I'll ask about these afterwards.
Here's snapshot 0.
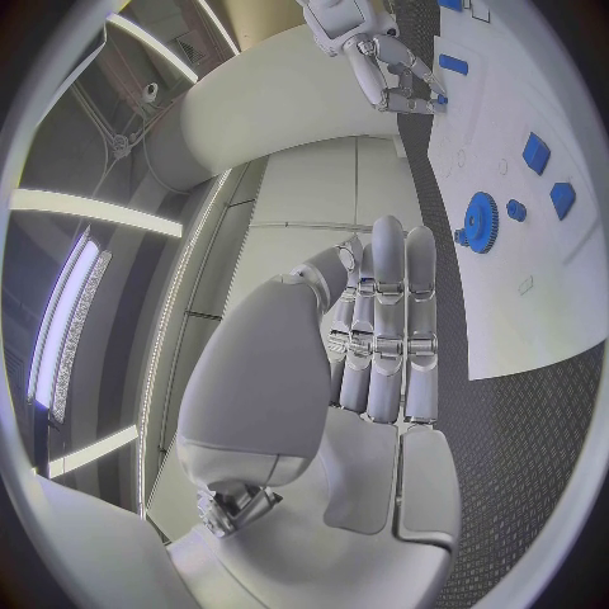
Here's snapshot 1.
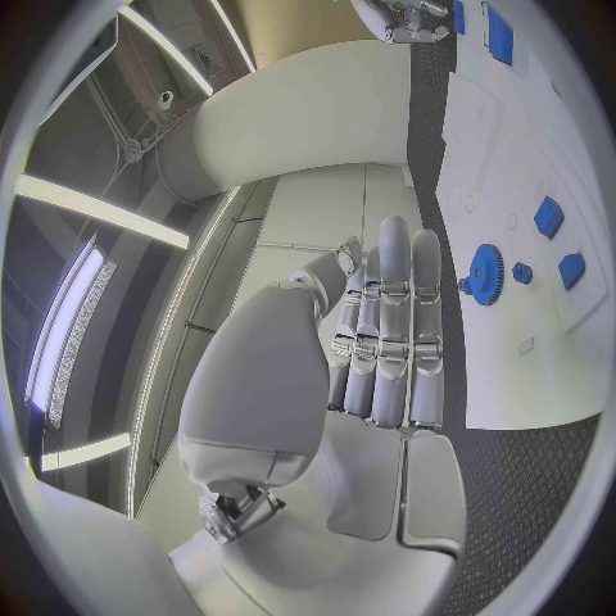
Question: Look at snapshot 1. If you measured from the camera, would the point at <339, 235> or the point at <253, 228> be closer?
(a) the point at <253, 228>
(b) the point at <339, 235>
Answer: b

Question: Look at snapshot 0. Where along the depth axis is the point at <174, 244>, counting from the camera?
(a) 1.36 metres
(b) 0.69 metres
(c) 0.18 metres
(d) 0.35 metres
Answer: a

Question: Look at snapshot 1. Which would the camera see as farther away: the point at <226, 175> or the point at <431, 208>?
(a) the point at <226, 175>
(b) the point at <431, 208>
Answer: a

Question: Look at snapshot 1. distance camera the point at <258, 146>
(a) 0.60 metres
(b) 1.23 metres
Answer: b

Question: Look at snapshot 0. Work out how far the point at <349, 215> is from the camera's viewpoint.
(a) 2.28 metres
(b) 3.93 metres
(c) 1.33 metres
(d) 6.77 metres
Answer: c

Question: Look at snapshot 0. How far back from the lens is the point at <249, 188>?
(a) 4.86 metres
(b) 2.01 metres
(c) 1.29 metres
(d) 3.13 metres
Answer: b

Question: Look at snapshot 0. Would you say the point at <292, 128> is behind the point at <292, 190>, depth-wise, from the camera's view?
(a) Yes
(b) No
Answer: b

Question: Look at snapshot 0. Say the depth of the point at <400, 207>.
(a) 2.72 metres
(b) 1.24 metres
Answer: b

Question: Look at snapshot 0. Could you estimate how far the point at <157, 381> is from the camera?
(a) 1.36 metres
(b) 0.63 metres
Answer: a

